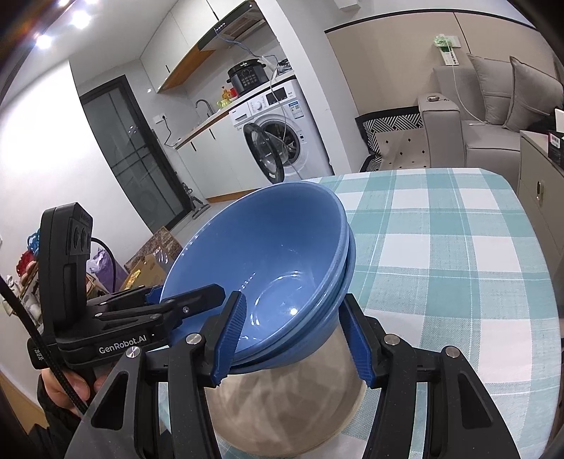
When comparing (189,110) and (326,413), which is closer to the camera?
(326,413)

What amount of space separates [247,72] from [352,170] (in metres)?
1.04

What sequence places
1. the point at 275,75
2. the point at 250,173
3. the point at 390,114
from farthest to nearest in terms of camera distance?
the point at 250,173 → the point at 390,114 → the point at 275,75

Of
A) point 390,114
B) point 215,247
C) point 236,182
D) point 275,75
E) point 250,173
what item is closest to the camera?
point 215,247

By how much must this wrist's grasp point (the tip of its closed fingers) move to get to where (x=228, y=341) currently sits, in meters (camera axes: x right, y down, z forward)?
(-0.029, 0.007, -0.043)

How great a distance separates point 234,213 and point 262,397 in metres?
0.20

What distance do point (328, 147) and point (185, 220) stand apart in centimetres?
191.5

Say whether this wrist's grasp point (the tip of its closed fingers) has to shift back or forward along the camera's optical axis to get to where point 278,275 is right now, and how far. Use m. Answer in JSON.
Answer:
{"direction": "forward", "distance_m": 0.093}

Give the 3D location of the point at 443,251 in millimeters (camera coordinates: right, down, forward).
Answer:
(219, 11, 255)

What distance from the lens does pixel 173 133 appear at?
6.814ft

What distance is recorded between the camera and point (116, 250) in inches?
50.57

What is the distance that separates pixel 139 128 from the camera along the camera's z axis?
1.74m

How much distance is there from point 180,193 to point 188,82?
1.50 m

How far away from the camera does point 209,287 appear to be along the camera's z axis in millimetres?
159

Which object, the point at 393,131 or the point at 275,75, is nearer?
the point at 275,75

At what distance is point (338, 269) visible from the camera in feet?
0.34

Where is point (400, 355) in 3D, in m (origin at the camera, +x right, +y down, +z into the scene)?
(0.040, 0.041, 0.065)

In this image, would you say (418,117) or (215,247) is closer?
(215,247)

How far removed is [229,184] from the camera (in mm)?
2140

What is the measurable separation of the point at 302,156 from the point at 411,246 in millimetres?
1236

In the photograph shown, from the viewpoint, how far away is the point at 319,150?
129.6 centimetres

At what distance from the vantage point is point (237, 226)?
225 mm

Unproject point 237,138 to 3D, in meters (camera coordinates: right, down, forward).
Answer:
(-0.457, -0.887, 1.624)

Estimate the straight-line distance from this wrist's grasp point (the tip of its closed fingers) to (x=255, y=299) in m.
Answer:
0.10

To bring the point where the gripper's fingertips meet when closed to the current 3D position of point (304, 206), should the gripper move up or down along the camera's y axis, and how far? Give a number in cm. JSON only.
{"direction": "up", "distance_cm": 7.0}

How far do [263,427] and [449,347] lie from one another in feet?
0.65

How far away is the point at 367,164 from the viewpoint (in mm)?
1497
